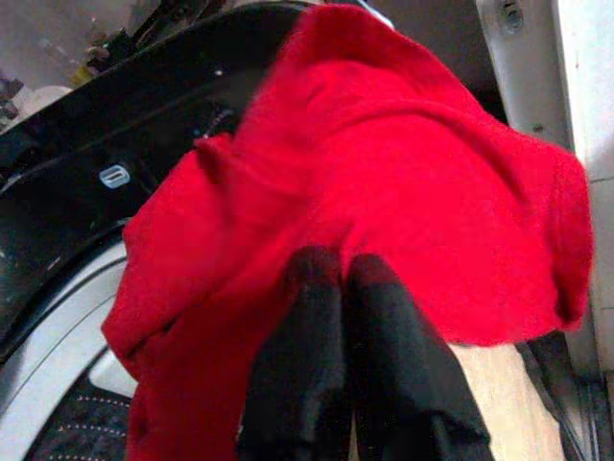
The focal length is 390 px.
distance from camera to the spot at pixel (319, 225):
11.7 cm
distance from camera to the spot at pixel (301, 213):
12.3 cm
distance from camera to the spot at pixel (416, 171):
13.3 cm
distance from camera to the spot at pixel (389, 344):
6.3 cm
